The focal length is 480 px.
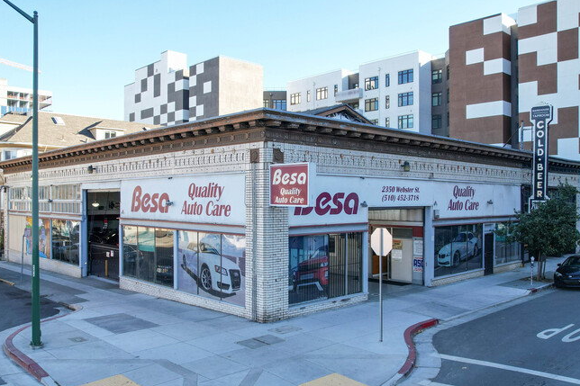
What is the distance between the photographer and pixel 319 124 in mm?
15755

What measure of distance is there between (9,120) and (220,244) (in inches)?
1439

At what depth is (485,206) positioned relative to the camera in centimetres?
2449

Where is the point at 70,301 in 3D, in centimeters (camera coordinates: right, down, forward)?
(-862, 429, 1890)

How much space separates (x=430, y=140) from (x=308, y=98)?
56474 millimetres

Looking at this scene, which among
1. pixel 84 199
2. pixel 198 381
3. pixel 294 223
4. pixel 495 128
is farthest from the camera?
pixel 495 128

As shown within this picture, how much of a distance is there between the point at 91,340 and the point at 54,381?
311 centimetres

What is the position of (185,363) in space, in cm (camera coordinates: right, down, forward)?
(-240, 393, 1105)

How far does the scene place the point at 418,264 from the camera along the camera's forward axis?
2124 centimetres

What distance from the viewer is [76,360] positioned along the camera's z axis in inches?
448

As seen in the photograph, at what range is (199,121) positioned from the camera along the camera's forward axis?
16.7m

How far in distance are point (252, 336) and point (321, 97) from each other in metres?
63.5

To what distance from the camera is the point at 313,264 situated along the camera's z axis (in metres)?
16.3

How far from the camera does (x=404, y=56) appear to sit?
63.2 m

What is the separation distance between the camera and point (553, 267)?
27.7 meters

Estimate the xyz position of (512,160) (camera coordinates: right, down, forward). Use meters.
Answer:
(12.29, -1.79, 26.76)

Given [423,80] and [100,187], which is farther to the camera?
[423,80]

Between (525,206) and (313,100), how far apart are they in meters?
50.1

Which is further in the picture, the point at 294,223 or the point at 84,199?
the point at 84,199

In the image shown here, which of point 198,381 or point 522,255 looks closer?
point 198,381

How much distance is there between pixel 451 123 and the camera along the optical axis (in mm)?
51168

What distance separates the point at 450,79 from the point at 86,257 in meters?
41.5

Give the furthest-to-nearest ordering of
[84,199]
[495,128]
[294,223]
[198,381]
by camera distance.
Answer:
[495,128], [84,199], [294,223], [198,381]
